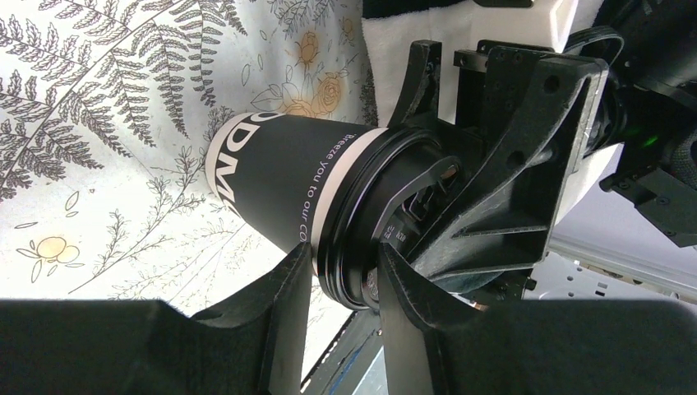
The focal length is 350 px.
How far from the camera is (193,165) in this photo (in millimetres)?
197

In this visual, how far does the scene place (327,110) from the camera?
0.899 ft

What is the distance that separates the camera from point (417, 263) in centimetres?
15.8

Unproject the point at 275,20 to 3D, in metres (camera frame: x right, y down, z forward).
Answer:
(-0.045, -0.109, 0.213)

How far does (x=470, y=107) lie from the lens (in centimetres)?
21.5

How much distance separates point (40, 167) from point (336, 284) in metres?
0.130

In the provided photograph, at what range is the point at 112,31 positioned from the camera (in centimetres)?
15.0

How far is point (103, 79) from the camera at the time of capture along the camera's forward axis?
0.152 meters

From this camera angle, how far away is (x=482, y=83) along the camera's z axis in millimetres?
206

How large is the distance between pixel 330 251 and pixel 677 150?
0.208m

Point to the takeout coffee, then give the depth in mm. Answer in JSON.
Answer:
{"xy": [280, 177], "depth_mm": 155}

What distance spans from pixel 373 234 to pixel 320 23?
178 mm

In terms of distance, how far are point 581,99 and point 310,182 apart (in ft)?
0.376

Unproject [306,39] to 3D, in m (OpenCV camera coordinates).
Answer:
(-0.029, -0.109, 0.237)

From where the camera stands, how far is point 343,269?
0.449 feet

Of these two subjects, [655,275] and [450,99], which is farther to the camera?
[655,275]

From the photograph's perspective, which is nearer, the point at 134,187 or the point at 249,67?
the point at 134,187

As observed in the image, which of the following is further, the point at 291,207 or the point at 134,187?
the point at 134,187

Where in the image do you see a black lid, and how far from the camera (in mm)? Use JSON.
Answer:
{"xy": [353, 239], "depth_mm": 133}
